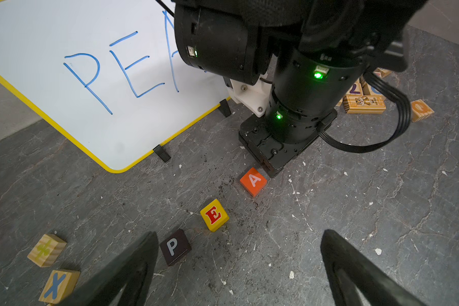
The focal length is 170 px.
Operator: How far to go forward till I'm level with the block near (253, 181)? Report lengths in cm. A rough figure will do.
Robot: 14
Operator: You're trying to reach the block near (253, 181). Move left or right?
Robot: right
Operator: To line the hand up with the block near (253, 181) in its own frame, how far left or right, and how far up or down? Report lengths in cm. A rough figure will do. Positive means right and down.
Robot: 2, 7
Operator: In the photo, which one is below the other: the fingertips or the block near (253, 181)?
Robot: the fingertips
